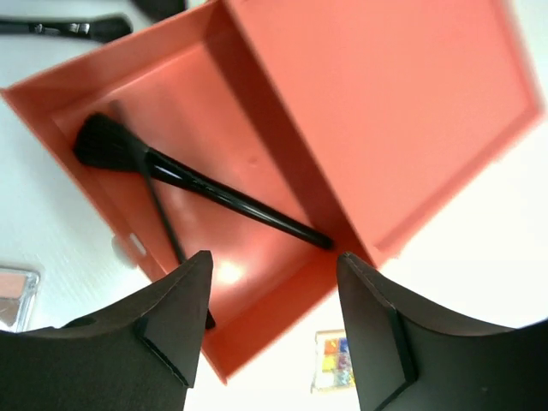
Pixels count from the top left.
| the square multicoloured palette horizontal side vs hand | right |
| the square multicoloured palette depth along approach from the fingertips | 2.4 centimetres |
